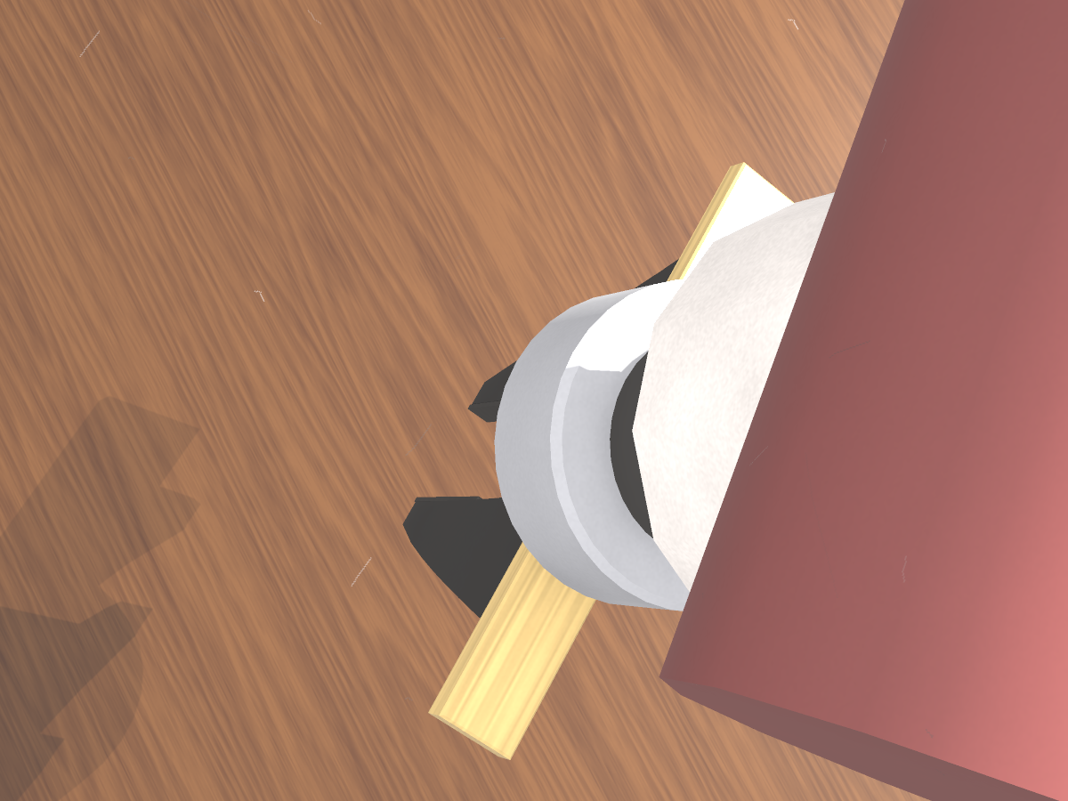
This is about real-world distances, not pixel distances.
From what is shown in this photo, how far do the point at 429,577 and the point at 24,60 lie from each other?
19.4cm

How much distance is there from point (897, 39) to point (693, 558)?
0.262ft

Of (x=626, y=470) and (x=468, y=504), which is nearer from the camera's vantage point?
(x=626, y=470)

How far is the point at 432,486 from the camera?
20.53 inches

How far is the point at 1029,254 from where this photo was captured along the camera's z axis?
0.19 m

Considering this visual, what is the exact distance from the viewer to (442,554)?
38.6 centimetres

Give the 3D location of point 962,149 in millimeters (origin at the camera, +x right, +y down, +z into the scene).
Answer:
(47, -28, 203)

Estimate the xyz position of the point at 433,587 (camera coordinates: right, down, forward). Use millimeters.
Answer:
(-28, 52, 516)

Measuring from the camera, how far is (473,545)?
0.37 m

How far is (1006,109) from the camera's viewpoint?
20.1 cm

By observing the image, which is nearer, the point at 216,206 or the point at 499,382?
the point at 499,382

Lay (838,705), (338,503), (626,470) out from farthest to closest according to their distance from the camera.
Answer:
(338,503), (626,470), (838,705)

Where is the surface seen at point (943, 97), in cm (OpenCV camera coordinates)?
(4.6, -3.4, 20.9)

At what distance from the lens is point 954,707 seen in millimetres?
179

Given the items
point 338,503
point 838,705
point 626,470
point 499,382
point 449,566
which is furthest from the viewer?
point 338,503

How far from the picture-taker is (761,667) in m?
0.20

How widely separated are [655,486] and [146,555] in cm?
28.0

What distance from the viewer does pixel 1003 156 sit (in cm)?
19.8

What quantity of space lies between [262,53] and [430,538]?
0.20 m

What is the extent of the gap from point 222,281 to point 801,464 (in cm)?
35.3

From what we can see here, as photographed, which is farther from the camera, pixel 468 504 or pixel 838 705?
pixel 468 504

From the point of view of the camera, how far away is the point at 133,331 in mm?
529
